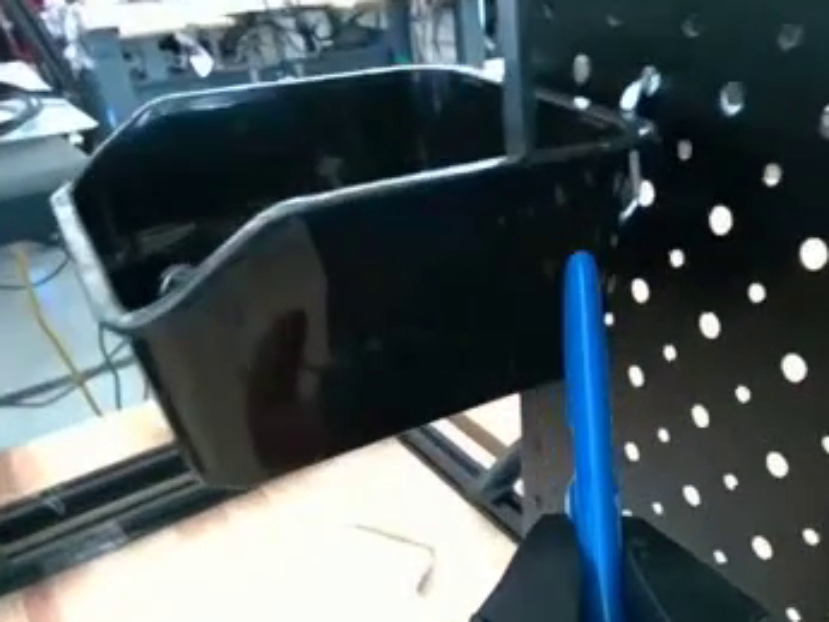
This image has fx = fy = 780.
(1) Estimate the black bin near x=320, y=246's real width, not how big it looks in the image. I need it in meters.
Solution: ~0.106 m
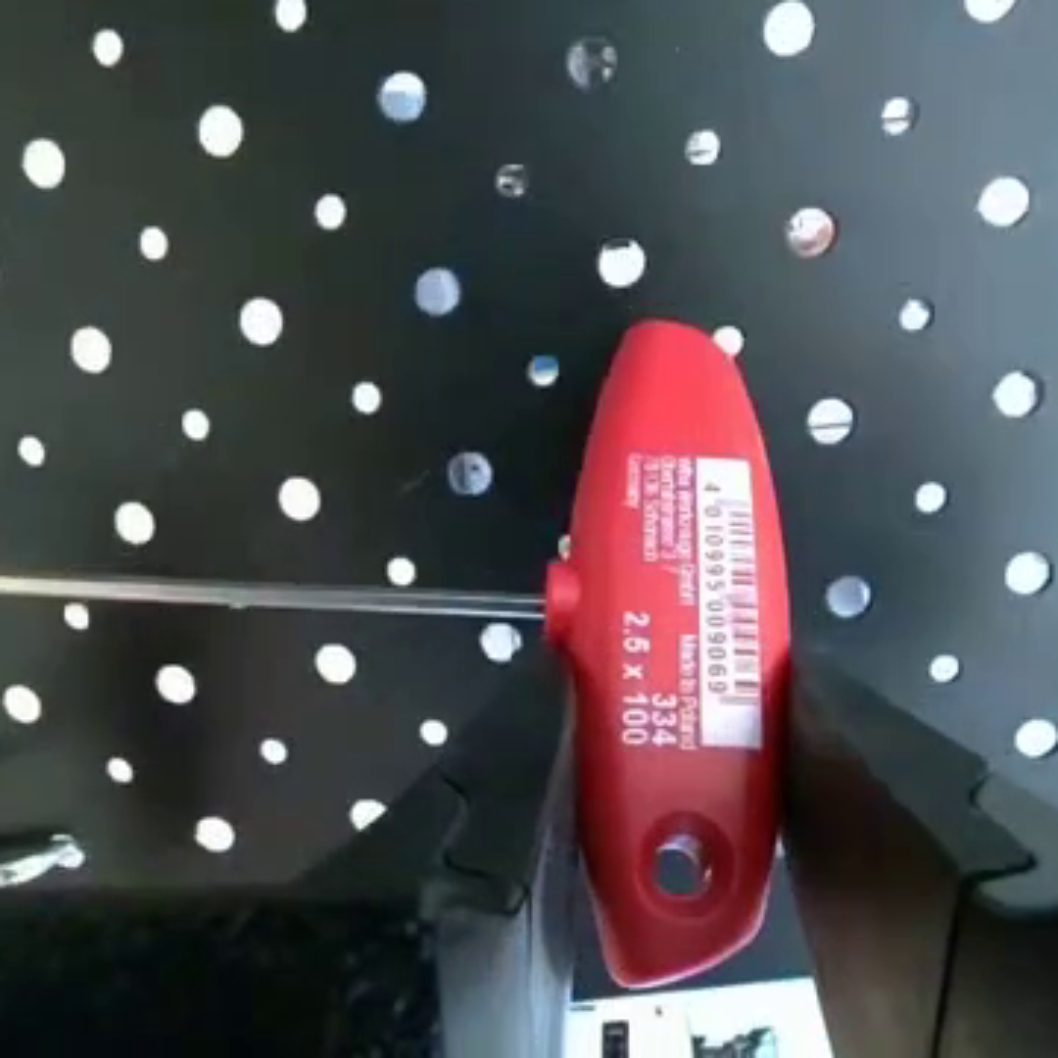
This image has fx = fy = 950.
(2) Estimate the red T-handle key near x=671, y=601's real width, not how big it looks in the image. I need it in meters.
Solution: ~0.023 m
